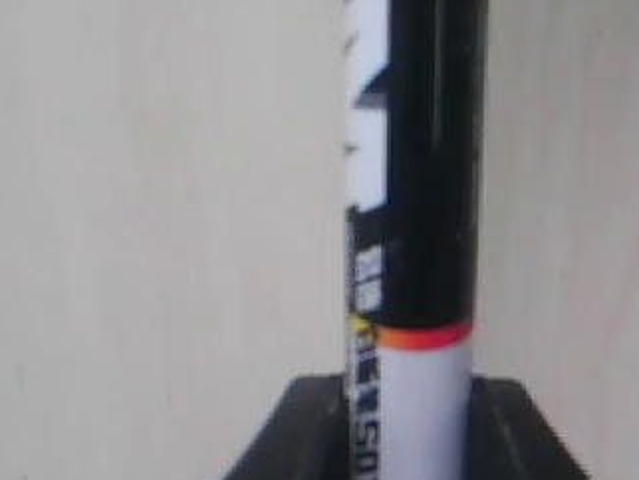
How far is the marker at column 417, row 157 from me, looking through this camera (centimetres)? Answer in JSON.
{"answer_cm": 8.8}
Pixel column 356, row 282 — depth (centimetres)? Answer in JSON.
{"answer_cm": 9.7}
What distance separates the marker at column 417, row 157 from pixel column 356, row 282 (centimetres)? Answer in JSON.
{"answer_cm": 1.5}
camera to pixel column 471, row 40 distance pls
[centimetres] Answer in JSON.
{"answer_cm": 8.6}
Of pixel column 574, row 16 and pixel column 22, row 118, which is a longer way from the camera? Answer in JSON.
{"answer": "pixel column 22, row 118"}
